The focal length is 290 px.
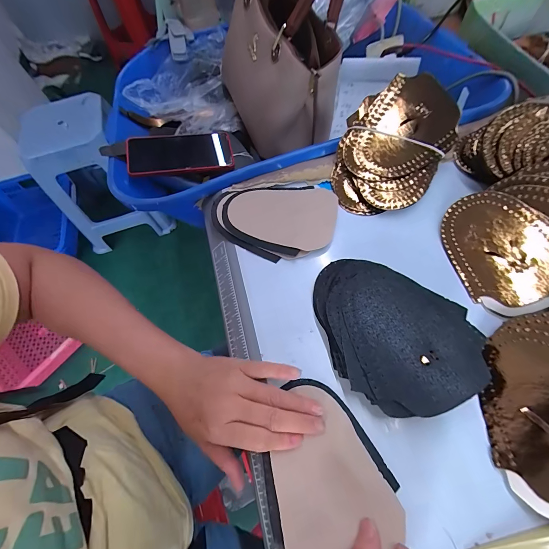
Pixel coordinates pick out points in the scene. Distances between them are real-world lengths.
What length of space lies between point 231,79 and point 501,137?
1.627 ft

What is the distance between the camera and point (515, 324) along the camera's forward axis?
0.843 ft

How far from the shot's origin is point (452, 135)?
34.3 cm

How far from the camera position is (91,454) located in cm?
30.1

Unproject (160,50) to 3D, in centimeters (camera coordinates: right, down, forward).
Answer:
(-24.6, -48.2, 62.4)

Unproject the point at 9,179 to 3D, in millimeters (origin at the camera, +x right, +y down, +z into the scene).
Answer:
(-1185, -426, 1296)

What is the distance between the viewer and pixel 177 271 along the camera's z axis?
1.389 m

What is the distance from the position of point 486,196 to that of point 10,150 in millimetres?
1665

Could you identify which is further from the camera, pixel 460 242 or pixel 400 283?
pixel 460 242

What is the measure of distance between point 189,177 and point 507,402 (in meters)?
0.500

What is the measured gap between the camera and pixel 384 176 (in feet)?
1.110

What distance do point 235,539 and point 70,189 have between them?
1.401 metres

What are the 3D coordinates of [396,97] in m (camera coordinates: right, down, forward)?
(0.143, -0.208, 0.340)

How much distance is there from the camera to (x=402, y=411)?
23.3cm

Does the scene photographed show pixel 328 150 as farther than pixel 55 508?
Yes

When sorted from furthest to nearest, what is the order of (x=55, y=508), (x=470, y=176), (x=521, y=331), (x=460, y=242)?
(x=470, y=176), (x=460, y=242), (x=521, y=331), (x=55, y=508)

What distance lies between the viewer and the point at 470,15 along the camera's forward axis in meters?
0.555

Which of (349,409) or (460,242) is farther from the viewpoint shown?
(460,242)

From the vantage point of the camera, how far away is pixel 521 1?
1.818 feet

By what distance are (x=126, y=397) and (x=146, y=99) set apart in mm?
573

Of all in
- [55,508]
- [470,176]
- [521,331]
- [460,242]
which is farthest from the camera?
[470,176]

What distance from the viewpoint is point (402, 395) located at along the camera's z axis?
0.234 meters

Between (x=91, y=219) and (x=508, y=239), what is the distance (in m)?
1.310
